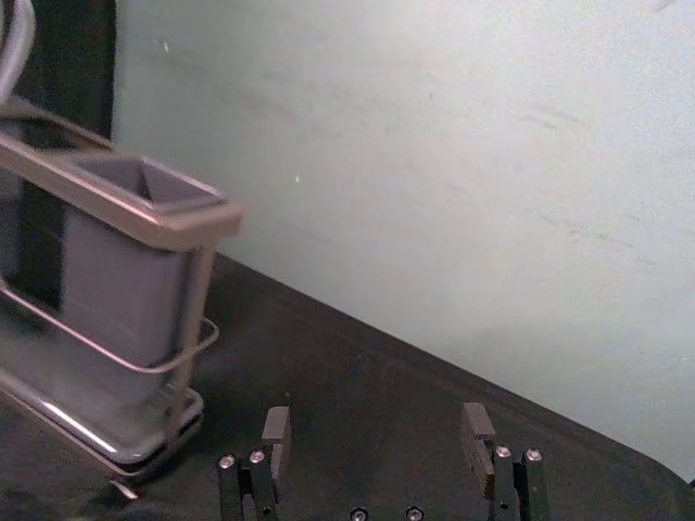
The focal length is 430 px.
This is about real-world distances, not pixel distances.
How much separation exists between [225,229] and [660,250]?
674 millimetres

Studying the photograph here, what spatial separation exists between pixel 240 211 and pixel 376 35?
565 mm

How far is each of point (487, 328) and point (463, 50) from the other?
0.46 meters

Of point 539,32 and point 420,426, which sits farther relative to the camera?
point 539,32

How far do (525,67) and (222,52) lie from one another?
1.673ft

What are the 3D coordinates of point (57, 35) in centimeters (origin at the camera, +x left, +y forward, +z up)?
(51.3, 75.0, 40.1)

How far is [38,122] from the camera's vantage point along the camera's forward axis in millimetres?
255

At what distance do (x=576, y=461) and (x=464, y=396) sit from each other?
0.11 m

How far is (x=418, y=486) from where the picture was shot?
0.31 metres

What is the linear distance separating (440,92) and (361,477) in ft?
1.86

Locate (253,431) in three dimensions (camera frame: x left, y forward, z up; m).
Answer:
(0.067, 0.307, -0.122)

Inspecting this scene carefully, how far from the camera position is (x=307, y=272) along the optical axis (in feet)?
2.76

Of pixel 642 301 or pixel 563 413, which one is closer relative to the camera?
pixel 642 301

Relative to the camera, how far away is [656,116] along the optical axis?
58.2 cm

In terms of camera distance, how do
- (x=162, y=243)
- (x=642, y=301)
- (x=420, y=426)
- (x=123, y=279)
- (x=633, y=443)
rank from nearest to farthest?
1. (x=162, y=243)
2. (x=123, y=279)
3. (x=420, y=426)
4. (x=642, y=301)
5. (x=633, y=443)

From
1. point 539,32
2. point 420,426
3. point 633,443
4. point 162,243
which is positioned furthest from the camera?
point 633,443

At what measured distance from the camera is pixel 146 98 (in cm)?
83.7

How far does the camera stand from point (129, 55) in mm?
819

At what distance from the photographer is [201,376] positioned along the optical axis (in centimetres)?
34.1

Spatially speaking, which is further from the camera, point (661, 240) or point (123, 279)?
point (661, 240)

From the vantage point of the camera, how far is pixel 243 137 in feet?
2.61

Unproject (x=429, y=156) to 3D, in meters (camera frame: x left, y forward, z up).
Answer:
(-0.135, 0.700, 0.172)

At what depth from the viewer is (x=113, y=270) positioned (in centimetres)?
20.8
